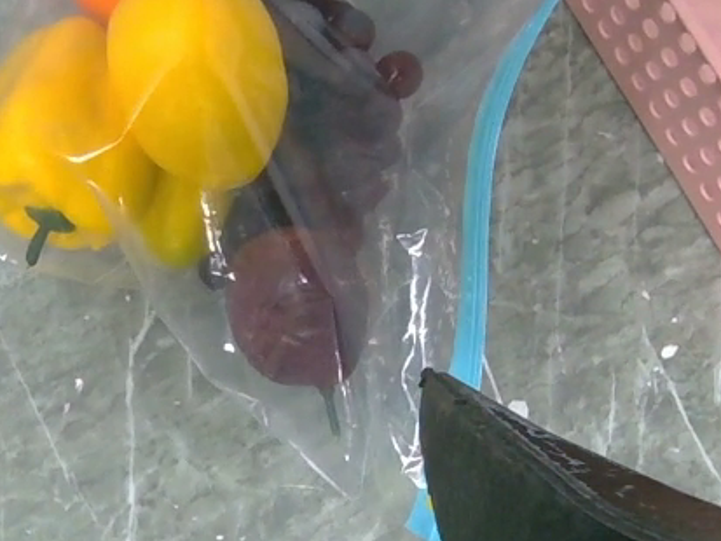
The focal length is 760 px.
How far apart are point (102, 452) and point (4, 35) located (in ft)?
0.732

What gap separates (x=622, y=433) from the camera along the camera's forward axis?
15.10 inches

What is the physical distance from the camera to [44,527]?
0.349 metres

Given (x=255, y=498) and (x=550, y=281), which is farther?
(x=550, y=281)

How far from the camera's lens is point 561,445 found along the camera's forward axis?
109 millimetres

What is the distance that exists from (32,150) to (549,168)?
9.81 inches

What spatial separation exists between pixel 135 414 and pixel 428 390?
0.252 meters

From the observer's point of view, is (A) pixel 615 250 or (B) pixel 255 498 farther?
(A) pixel 615 250

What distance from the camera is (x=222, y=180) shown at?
0.280m

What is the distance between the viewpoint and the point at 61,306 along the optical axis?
36.1 centimetres

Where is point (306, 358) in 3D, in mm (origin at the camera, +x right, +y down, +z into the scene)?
(-22, 34, 291)

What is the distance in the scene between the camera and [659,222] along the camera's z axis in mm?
397

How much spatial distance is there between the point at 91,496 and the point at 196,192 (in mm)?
168

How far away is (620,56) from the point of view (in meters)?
0.385

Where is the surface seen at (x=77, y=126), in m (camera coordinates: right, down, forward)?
(-0.102, -0.053, 0.262)

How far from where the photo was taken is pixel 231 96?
0.264 metres

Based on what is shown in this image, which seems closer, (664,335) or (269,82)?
(269,82)

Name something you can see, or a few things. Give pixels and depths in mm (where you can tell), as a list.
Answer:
- reddish-brown fruit (285, 308): 285 mm
- yellow bell pepper (41, 142): 259 mm
- blue-teal zipper (480, 220): 273 mm
- clear zip-top bag (363, 379)
- yellow fruit (198, 70): 258 mm
